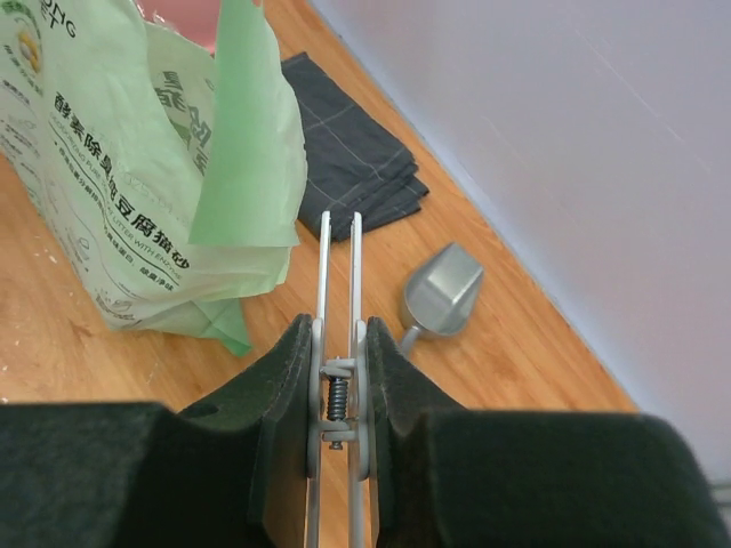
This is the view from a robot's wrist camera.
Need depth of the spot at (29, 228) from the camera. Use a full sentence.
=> In this image, the depth of the spot at (29, 228) is roughly 39.8 cm.
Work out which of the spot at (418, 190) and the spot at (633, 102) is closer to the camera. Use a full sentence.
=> The spot at (418, 190) and the spot at (633, 102) differ in depth, and the closer of them is the spot at (633, 102).
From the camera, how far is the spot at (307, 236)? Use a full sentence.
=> The distance from the camera to the spot at (307, 236) is 50.9 cm.
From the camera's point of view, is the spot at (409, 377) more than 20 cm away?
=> No
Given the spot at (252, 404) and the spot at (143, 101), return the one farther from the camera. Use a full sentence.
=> Given the spot at (252, 404) and the spot at (143, 101), the farther one from the lens is the spot at (143, 101).
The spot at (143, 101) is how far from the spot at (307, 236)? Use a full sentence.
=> The Euclidean distance from the spot at (307, 236) to the spot at (143, 101) measures 31.5 cm.
